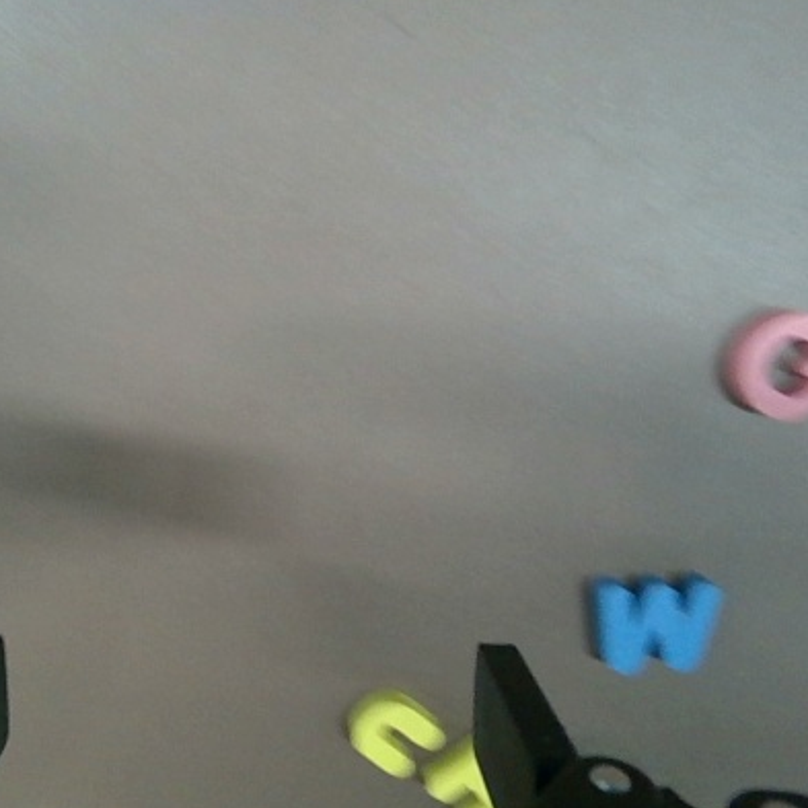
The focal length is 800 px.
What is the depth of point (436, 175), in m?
0.226
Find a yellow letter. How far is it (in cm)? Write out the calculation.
Position in the image: (389, 712)
Endpoints: (367, 757), (418, 706)
Span in pixels = √((418 - 367)² + (757 - 706)²) = 72 px
Real span ≈ 2.4 cm
Distance = focal length · real span / span in pixels = 800 · 2.4 / 72 = 26.7 cm
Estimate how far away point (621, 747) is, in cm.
27.5
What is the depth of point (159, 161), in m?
0.221
